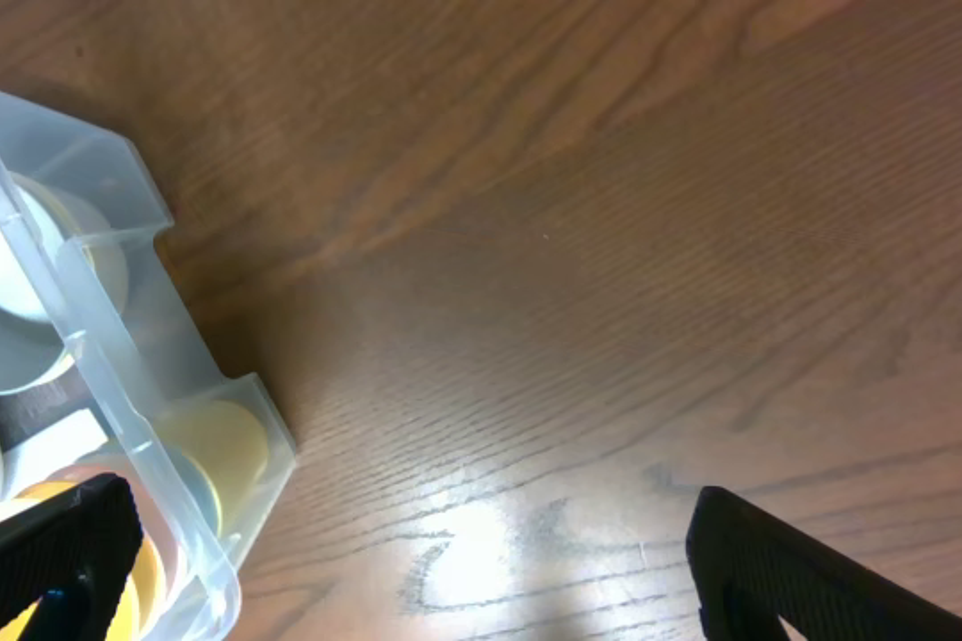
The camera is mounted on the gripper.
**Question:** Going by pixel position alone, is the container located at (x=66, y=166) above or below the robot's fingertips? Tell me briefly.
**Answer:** The container located at (x=66, y=166) appears above the robot's fingertips in the photo.

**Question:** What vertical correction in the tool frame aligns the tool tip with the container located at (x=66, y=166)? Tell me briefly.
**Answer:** Roughly 1.8 cm up.

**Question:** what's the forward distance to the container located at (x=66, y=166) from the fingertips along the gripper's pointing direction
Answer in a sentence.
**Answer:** That'd be 23.6 cm.

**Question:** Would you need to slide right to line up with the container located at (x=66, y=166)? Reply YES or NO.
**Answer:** NO

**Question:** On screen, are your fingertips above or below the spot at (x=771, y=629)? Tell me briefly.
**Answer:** The fingertips appear above the spot at (x=771, y=629) in the image.

